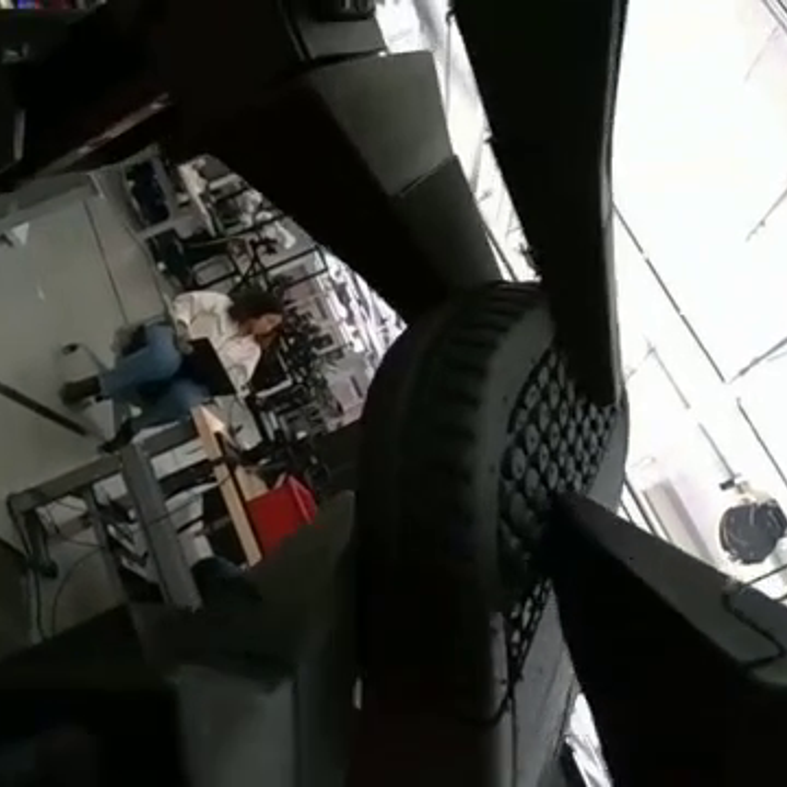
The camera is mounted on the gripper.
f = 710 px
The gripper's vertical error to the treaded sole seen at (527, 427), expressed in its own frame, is 1.7 cm up.
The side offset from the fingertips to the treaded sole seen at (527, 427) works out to 0.9 cm to the right.
